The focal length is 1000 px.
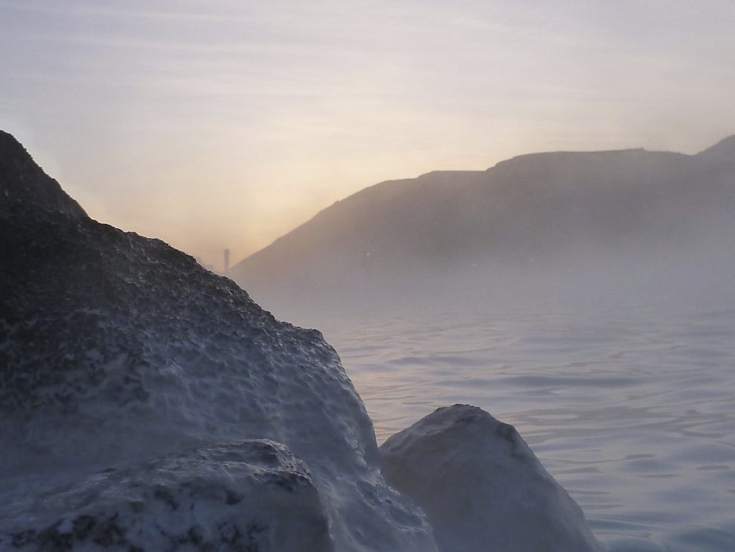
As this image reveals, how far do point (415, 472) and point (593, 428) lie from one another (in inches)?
119

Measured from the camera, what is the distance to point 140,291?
2701 mm

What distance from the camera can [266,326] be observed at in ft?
9.82

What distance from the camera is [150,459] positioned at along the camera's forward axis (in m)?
2.16

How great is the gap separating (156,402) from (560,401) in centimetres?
504

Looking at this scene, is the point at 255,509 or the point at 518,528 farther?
the point at 518,528

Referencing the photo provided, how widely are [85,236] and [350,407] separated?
3.03 feet

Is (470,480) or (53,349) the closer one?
(53,349)

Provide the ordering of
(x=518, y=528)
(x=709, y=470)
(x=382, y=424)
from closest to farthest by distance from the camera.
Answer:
(x=518, y=528)
(x=709, y=470)
(x=382, y=424)

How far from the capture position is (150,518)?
1.86m

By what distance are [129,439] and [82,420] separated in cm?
12

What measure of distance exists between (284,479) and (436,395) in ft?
18.2

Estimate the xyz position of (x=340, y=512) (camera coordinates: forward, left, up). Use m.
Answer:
(2.55, 0.07, -0.60)

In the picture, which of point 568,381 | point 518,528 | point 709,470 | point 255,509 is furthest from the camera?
point 568,381

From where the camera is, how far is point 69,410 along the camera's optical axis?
7.59 feet

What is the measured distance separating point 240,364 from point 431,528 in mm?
713

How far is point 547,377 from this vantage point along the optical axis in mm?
8374

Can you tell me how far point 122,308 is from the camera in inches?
101

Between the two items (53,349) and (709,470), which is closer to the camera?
(53,349)

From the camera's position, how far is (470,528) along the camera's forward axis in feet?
9.91

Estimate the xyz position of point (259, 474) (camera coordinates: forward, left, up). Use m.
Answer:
(2.01, 0.22, -0.40)

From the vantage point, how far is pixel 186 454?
212cm

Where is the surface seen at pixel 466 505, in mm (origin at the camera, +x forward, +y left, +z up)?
(3064, -298, -695)
